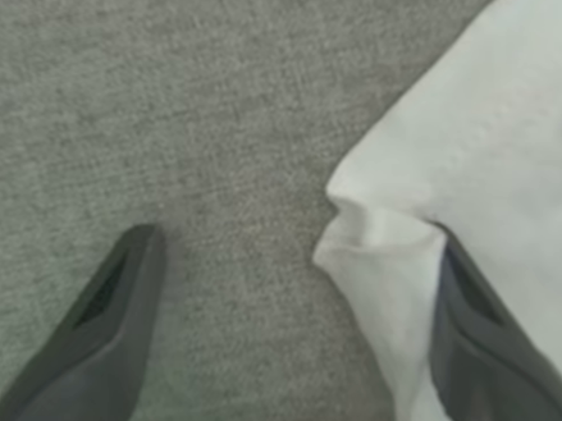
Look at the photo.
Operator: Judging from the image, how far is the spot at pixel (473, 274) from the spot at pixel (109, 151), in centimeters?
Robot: roughly 5.7 centimeters
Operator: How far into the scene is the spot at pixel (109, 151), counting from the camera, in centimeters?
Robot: Somewhere near 9.7 centimeters.
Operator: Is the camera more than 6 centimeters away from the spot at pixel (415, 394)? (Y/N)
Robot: Y
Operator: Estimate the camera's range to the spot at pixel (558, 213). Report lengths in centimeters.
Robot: Looks like 9.8 centimeters.
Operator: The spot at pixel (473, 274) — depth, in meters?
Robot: Roughly 0.090 meters.
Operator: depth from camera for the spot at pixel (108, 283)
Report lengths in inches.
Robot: Approximately 3.5 inches.
